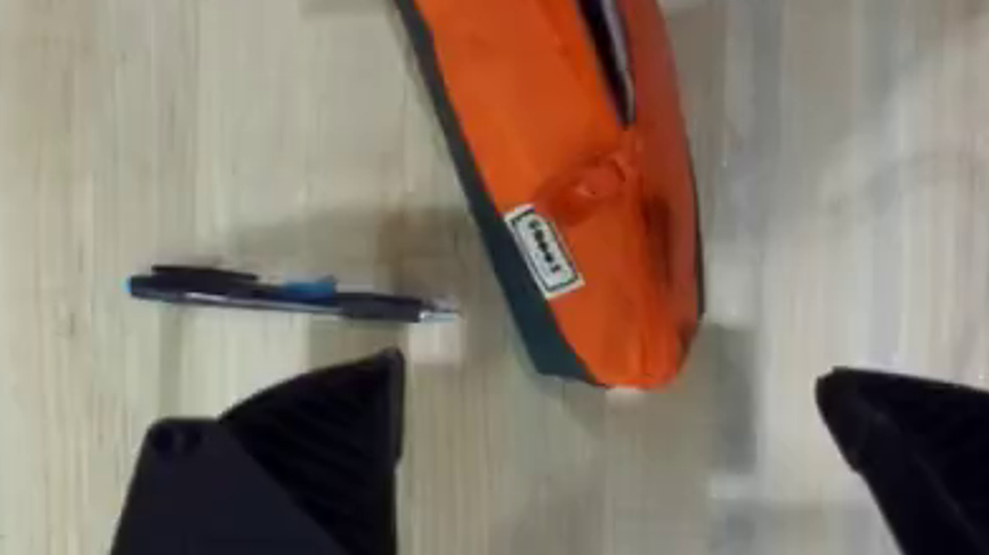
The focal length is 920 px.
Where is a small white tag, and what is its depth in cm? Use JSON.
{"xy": [541, 238], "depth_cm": 35.0}
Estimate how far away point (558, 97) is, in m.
0.309
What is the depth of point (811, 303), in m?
0.392
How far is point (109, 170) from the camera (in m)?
0.408
